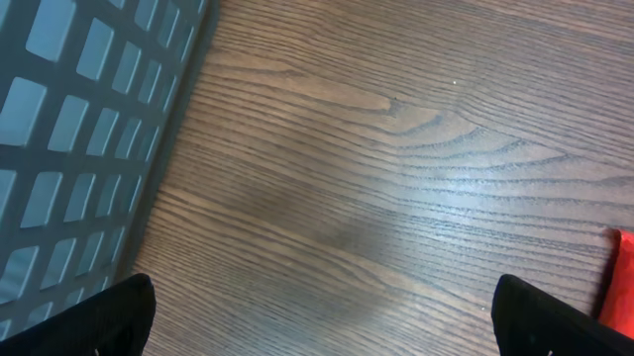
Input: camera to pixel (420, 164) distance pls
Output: 9.7 inches
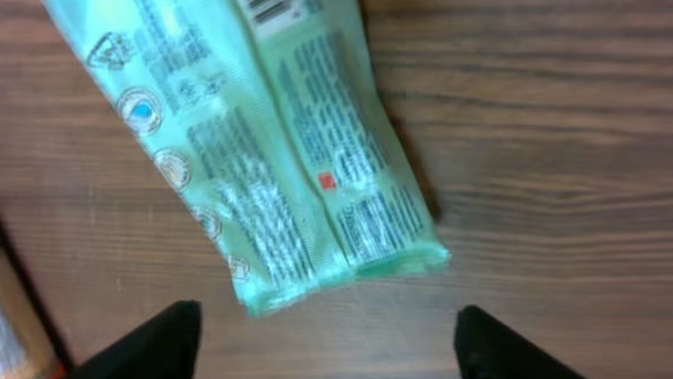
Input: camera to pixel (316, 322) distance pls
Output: 6.9 inches
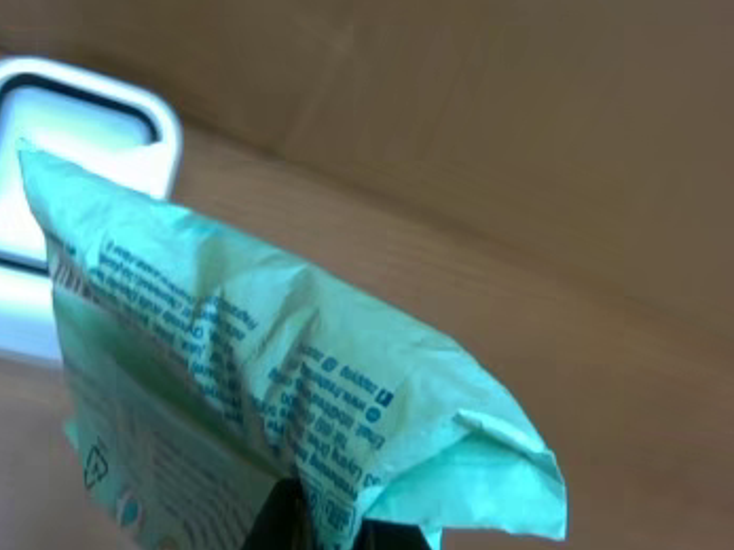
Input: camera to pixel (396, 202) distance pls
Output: 17.4 inches
